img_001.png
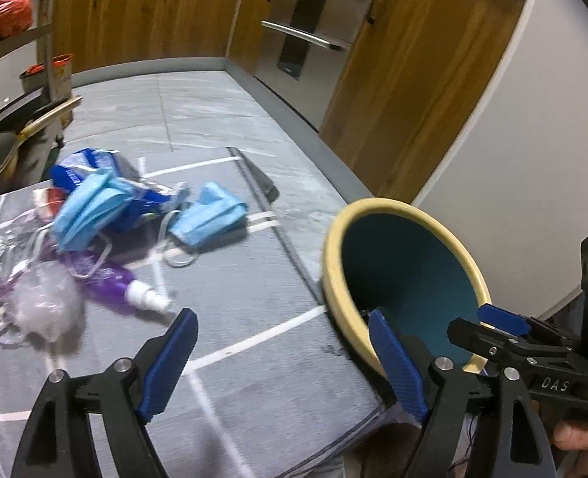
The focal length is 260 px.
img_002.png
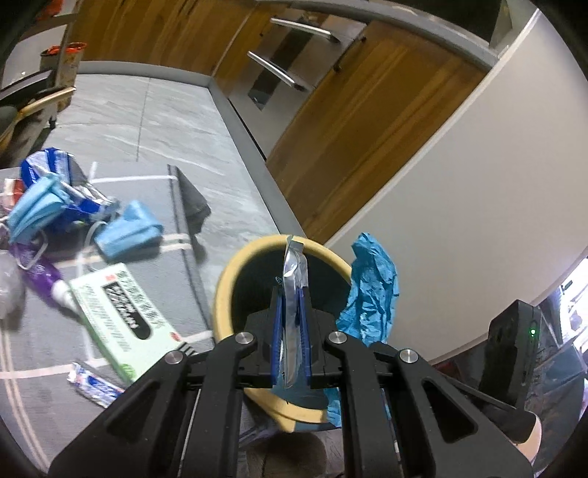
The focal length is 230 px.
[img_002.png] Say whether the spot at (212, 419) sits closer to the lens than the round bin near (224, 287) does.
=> yes
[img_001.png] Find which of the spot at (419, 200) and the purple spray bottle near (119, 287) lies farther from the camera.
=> The spot at (419, 200), it's more distant.
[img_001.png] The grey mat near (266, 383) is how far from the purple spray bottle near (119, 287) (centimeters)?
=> Estimated: 14.5 cm.
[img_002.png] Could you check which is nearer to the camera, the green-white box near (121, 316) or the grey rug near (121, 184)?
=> The closer one is the green-white box.
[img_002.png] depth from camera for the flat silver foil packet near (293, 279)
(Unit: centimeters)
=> It's 11.0 cm away.
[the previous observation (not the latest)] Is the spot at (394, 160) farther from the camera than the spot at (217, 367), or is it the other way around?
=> That would be the spot at (394, 160).
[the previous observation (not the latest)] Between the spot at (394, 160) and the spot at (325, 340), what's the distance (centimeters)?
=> Straight line: 49.2 cm.
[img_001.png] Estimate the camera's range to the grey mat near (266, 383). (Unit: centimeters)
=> Maybe 18.3 cm.
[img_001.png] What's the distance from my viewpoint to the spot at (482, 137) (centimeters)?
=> I'd estimate 28.7 cm.
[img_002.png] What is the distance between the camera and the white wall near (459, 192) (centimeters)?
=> Looks like 25.8 cm.
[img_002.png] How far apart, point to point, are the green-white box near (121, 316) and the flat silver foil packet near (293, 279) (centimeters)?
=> Straight line: 15.9 cm.
